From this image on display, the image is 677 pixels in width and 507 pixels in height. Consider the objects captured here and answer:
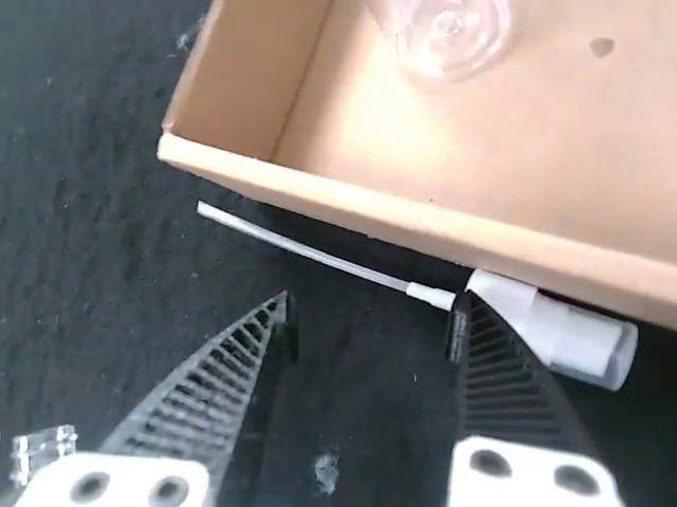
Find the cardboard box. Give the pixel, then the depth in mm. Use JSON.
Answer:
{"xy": [349, 200], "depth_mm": 120}

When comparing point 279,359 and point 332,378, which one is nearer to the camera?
point 279,359

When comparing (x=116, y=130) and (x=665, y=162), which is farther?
(x=116, y=130)

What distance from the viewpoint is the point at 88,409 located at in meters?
0.200

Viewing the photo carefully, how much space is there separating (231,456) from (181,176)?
146mm

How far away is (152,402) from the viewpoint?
9.4 cm

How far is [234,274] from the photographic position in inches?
7.35

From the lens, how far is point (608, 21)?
0.490ft

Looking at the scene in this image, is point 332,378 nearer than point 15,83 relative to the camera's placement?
Yes

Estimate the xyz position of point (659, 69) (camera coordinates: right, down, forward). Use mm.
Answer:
(97, -53, 142)

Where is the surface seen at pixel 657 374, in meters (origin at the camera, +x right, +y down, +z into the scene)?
(0.087, 0.034, 0.128)

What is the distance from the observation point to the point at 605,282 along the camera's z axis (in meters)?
0.093

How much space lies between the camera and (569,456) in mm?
78

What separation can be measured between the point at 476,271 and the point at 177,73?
158mm

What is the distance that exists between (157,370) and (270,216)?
0.076m

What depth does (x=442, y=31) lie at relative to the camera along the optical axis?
164 millimetres

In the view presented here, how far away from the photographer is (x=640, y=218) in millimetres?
136

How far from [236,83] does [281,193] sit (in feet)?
0.184
